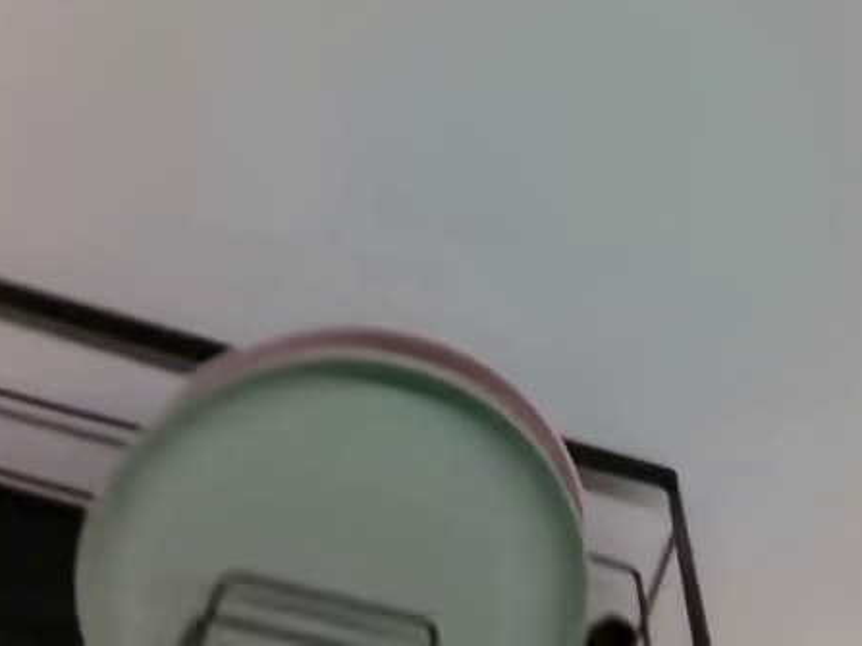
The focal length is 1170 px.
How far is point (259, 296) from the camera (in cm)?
56.6
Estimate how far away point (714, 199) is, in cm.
55.7
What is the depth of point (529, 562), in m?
0.465
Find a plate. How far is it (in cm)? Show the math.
Pixel: (436, 535)
Edges: (101, 501), (571, 501)
Span in the image = 571 - 101 = 470 px
True span ~ 17.7 cm
Depth = focal length * true span / span in the image = 1170 * 17.7 / 470 = 44.1 cm
